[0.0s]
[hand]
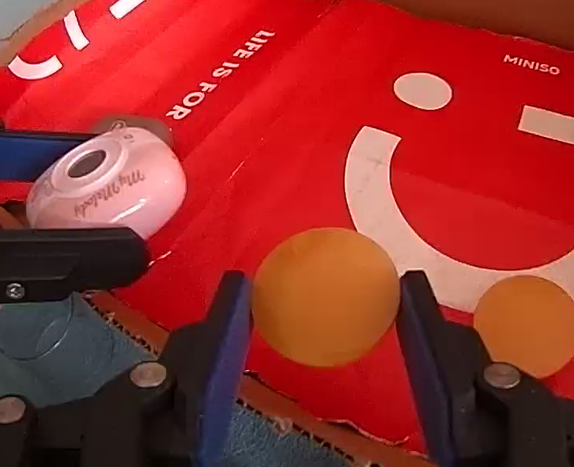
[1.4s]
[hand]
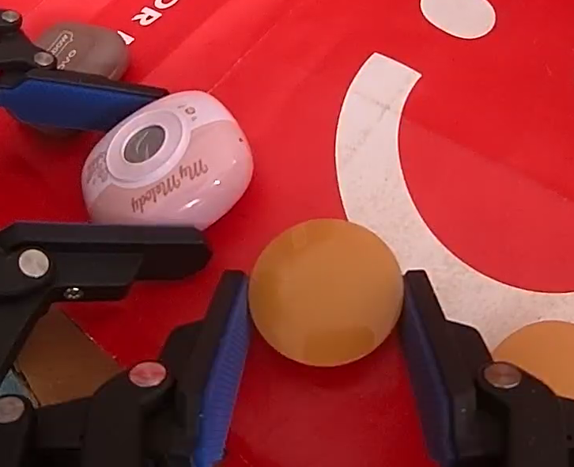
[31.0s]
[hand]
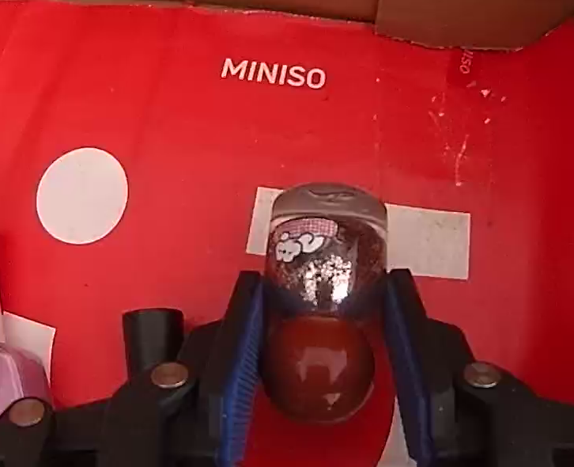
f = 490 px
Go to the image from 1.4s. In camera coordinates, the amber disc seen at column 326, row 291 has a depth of 11.6 centimeters.
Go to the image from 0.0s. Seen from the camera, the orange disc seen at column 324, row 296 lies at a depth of 11.7 centimeters.
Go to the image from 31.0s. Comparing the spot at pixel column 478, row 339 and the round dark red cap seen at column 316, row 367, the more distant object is the spot at pixel column 478, row 339.
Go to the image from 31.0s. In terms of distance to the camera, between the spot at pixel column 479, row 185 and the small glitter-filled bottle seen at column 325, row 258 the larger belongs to the spot at pixel column 479, row 185.
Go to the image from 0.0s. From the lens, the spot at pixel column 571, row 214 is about 18.4 centimeters away.
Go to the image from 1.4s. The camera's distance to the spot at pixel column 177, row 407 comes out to 8.0 centimeters.
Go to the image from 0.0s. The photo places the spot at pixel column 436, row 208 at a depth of 19.6 centimeters.
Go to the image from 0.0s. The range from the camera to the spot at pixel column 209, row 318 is 10.2 centimeters.
